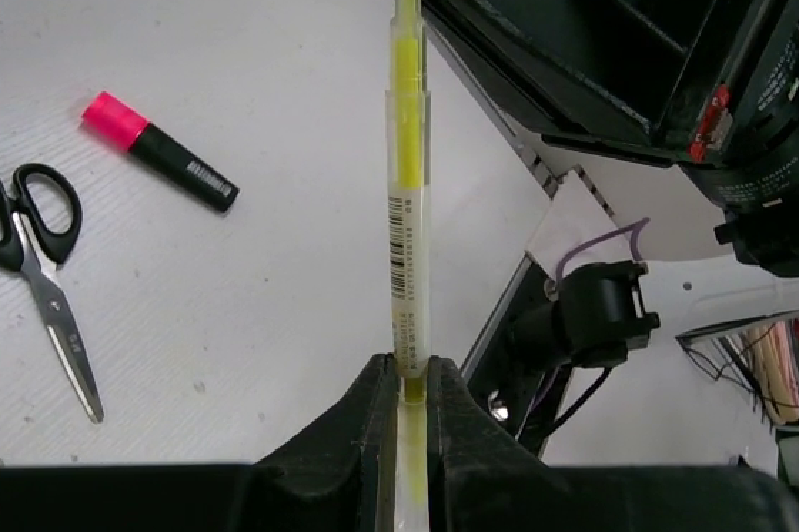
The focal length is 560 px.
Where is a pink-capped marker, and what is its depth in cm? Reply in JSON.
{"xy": [110, 119], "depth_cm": 36.0}
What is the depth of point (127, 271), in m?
0.354
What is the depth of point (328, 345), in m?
0.436
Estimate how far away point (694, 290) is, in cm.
44.9
